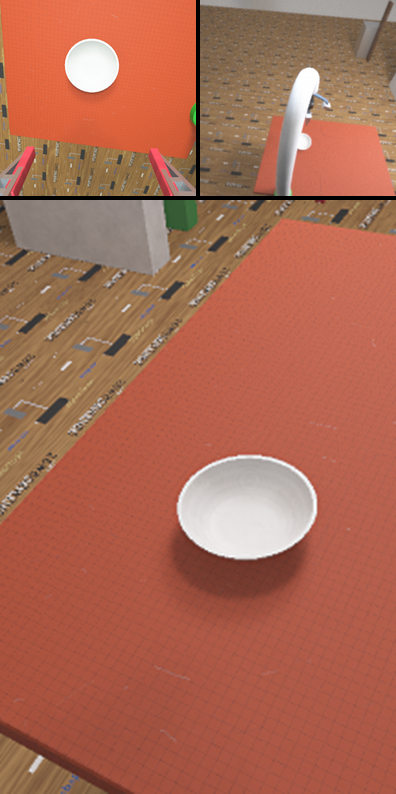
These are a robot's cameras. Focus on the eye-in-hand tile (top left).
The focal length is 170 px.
please estimate depth for the point at [154, 13]
No need to be exact.

13 inches

Check whether the distance from the camera to the bowl at [91, 65] is below 8.9 inches.

No

Now determine: the point at [110, 158] or the point at [143, 139], which is farther from the camera?

The point at [110, 158]

